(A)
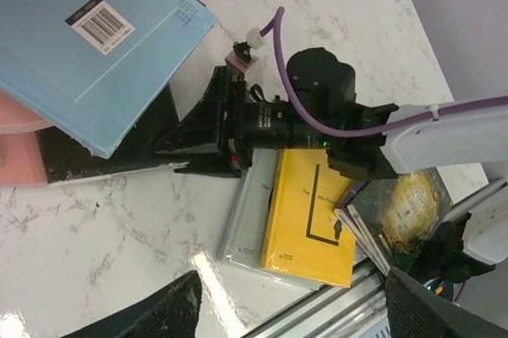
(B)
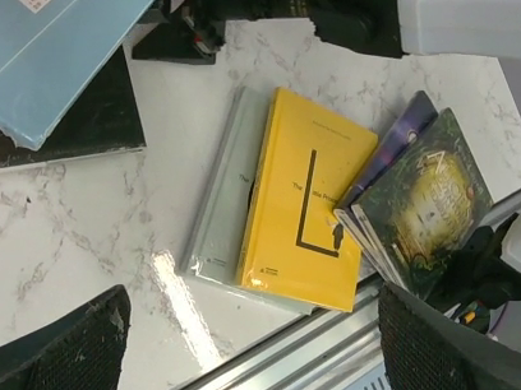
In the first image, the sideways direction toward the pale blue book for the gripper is left.
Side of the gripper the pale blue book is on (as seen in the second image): left
